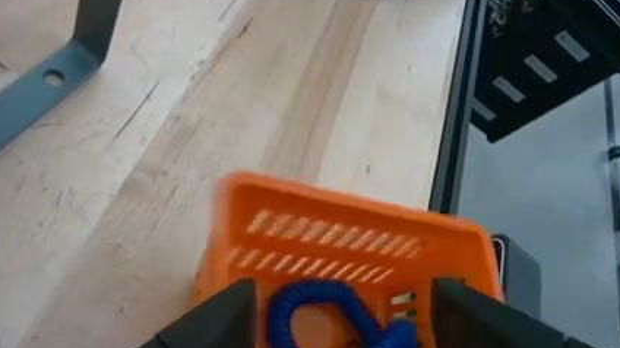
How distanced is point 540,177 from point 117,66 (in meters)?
1.902

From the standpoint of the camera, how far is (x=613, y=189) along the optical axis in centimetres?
212.4

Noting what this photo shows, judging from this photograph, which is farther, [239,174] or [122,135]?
[122,135]

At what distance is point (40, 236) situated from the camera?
0.155m

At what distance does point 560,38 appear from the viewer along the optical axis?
0.538 meters

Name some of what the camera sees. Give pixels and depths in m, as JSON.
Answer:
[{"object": "orange slatted basket", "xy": [329, 230], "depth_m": 0.165}]

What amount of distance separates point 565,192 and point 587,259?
10.90 inches

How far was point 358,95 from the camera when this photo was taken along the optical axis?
0.904ft

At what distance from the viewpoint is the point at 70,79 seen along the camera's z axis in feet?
0.607

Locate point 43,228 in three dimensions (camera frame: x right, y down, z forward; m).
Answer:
(-0.090, 0.018, 0.157)

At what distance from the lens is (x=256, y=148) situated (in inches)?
8.66

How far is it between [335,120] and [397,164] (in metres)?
0.043

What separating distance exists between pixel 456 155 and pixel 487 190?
55.71 inches

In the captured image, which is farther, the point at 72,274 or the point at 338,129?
the point at 338,129

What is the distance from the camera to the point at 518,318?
0.083 metres

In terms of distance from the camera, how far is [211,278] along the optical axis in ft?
0.416

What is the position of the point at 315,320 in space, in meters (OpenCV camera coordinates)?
(0.002, 0.062, 0.194)
